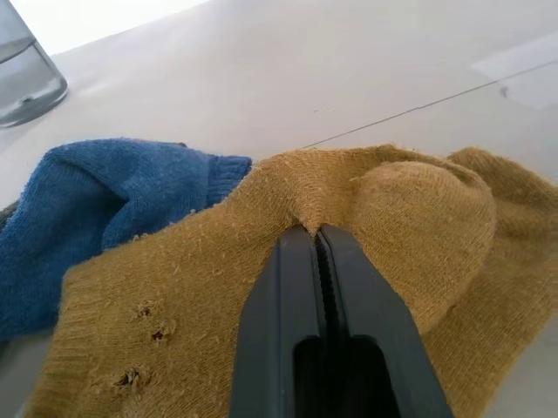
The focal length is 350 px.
depth of the blue knitted sock at 105,210
(Unit: inches)
Answer: 4.8
depth of the mustard-yellow knitted sock at 214,272
(Unit: inches)
Answer: 4.0
depth of the spot at 495,250
(Unit: inches)
Answer: 4.2
depth of the spot at 525,312
(Unit: inches)
Answer: 3.5
depth of the spot at 481,374
(Unit: inches)
Answer: 3.3
depth of the spot at 192,391
(Unit: inches)
Answer: 3.2
